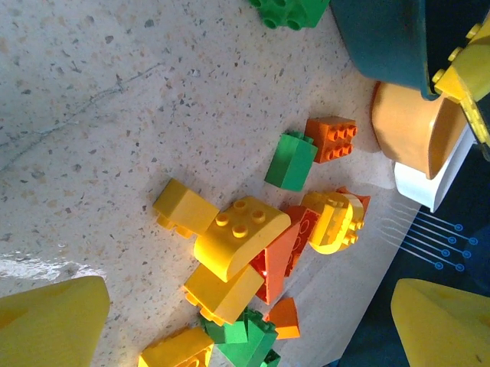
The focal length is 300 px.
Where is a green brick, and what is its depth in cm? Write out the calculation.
Pixel: (292, 164)
Edge pixels: (282, 188), (302, 134)
Size in pixels = √((302 − 282)² + (188 − 134)²) = 58 px
True size ≈ 4.2 cm
Depth = focal length × true size ÷ size in pixels = 300 × 4.2 ÷ 58 = 21.7 cm
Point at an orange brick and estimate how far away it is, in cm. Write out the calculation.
Pixel: (332, 133)
Edge pixels: (329, 117), (333, 158)
Size in pixels = √((333 − 329)² + (158 − 117)²) = 41 px
True size ≈ 3.4 cm
Depth = focal length × true size ÷ size in pixels = 300 × 3.4 ÷ 41 = 24.9 cm
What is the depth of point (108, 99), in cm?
12.3
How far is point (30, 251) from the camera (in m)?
0.12
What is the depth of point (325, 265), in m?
0.39
